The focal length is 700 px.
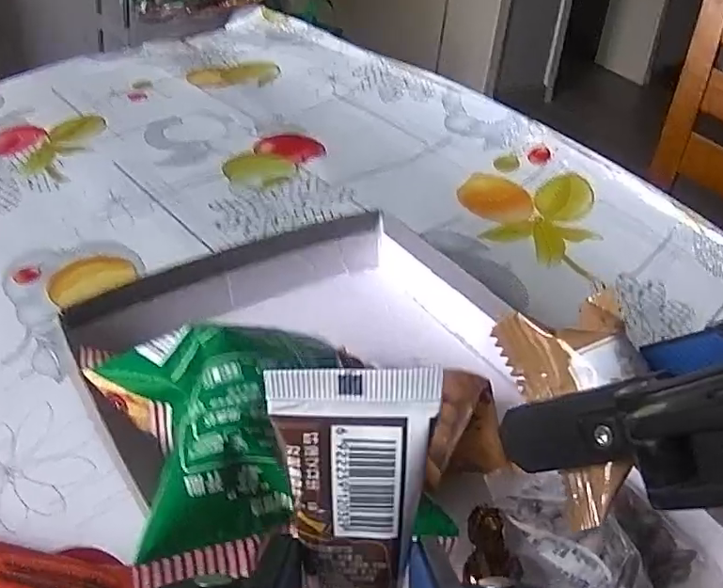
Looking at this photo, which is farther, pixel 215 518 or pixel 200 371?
pixel 200 371

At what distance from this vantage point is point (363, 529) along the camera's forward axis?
0.131m

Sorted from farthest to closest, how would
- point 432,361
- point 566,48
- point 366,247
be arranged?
1. point 566,48
2. point 366,247
3. point 432,361

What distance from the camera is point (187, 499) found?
195mm

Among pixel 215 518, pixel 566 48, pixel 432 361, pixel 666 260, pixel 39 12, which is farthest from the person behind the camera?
pixel 566 48

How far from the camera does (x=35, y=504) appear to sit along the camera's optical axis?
0.266 metres

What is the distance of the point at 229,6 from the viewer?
143.4cm

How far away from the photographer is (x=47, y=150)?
50.9 centimetres

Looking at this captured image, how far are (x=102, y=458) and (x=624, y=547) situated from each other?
0.728 ft

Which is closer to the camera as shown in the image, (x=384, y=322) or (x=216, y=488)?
(x=216, y=488)

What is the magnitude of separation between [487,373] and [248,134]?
302 millimetres

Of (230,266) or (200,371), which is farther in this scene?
(230,266)

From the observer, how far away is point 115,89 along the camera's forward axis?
0.610 m

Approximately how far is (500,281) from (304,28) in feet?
1.357

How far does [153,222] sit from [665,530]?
348mm

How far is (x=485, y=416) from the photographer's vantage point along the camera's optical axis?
0.291m

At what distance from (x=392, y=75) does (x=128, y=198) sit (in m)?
0.280

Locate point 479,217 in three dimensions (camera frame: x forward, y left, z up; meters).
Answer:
(0.476, -0.081, 0.054)

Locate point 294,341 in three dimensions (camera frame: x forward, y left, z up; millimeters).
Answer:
(260, 25, -18)

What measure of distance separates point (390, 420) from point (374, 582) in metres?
0.039

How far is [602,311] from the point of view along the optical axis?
196mm

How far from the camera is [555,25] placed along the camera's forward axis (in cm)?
263.5

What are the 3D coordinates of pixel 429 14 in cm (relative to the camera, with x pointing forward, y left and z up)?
(246.2, -25.3, 105.4)
